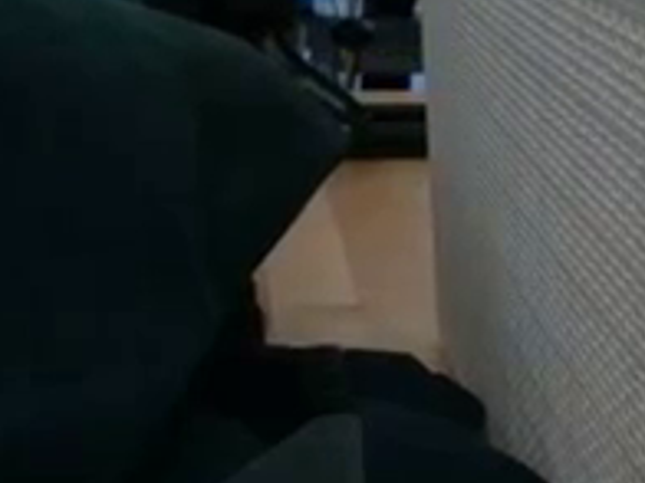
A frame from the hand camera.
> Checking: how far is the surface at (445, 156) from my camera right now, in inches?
Maybe 16.0 in.
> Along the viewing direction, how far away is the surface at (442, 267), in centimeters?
Somewhere near 44.5 cm.
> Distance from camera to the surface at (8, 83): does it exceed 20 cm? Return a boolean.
true
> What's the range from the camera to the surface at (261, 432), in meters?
Estimated at 0.296 m.
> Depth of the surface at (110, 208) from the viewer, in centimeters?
It's 28.6 cm away.
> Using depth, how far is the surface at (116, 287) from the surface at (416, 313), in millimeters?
Best guess: 274 mm.
